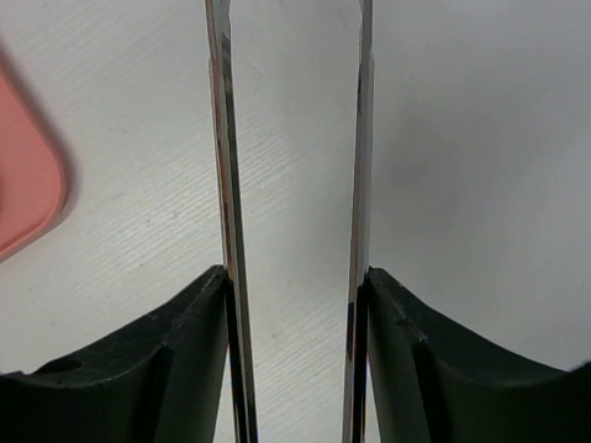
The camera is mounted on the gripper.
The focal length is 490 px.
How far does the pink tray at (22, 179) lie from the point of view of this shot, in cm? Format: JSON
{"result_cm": 28.5}
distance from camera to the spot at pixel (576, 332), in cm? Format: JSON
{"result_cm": 28.6}
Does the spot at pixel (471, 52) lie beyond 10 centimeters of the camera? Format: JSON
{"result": true}
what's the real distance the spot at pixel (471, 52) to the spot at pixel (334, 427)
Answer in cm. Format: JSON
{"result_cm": 23.5}
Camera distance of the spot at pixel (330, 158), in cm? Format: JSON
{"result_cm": 27.9}
